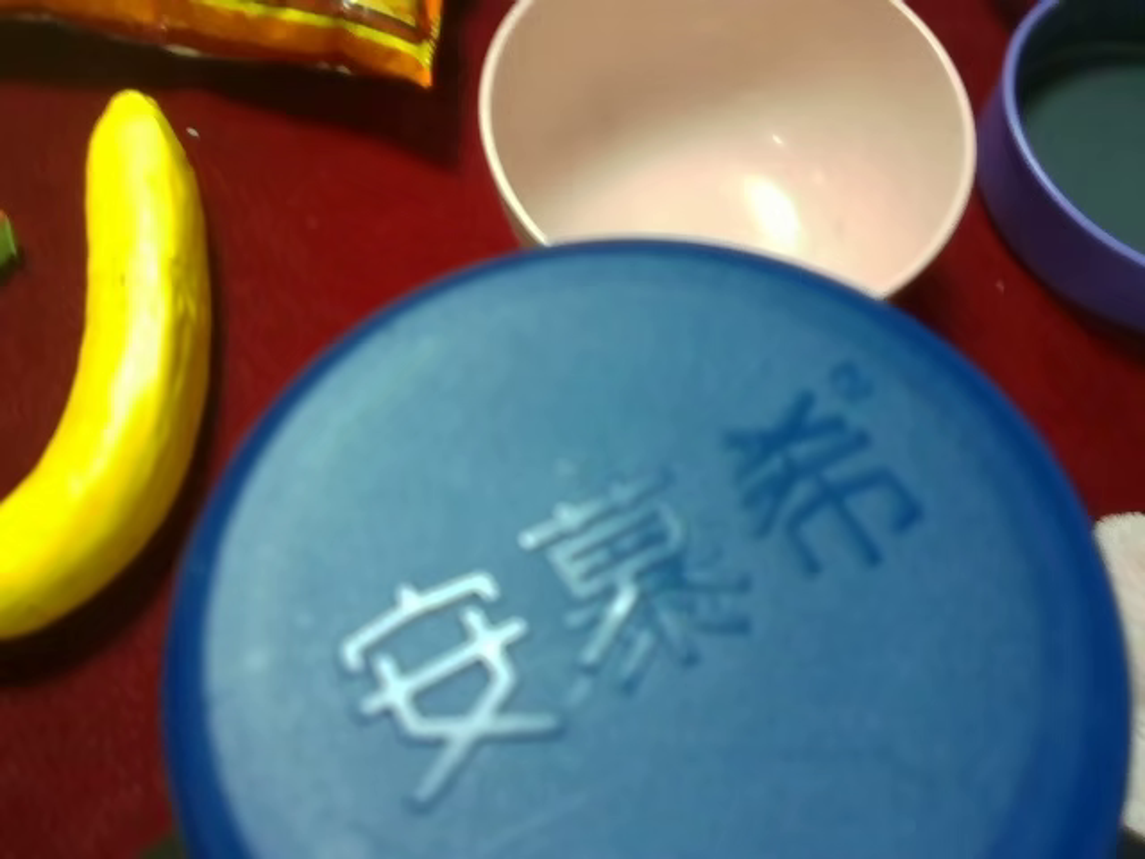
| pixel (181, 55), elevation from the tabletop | 0.0 cm |
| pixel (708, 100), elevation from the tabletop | 1.9 cm |
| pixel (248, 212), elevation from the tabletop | 0.0 cm |
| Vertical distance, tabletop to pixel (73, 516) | 3.2 cm |
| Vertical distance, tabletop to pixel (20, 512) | 3.4 cm |
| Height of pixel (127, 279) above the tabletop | 3.4 cm |
